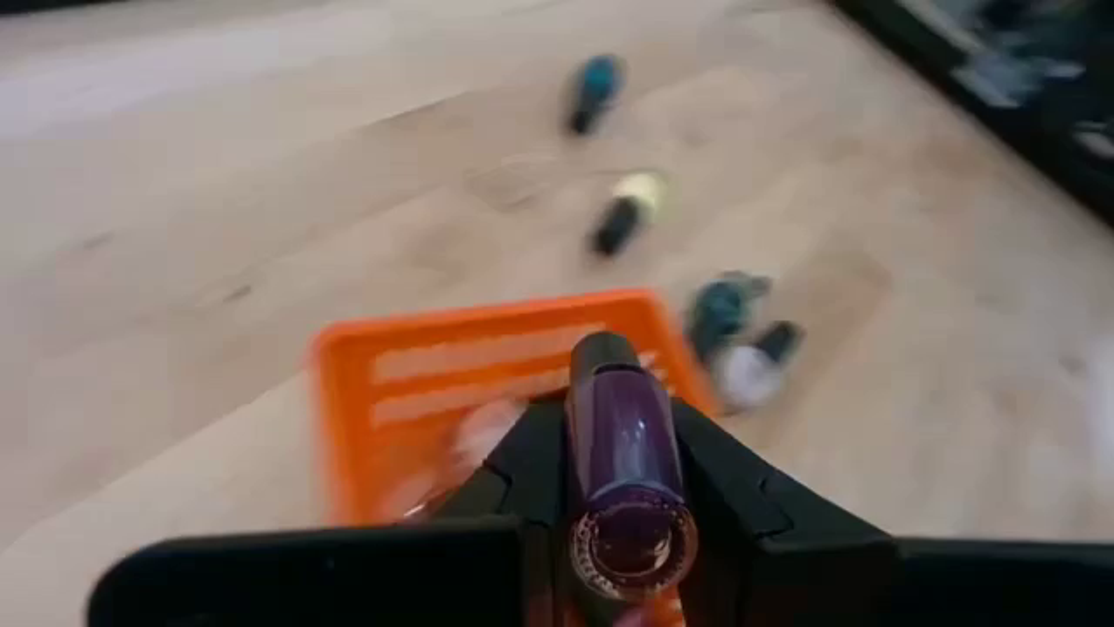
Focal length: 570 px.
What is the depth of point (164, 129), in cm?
23.3
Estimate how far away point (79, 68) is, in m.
0.235
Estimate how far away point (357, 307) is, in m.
0.220
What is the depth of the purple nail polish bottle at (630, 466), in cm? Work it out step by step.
True size: about 1.4 cm
Opposite edges: (573, 468), (681, 466)
Size in pixels = sqrt((681 - 573)^2 + (468 - 466)^2) = 108 px
Depth = focal length * true size / size in pixels = 570 * 1.4 / 108 = 7.4 cm
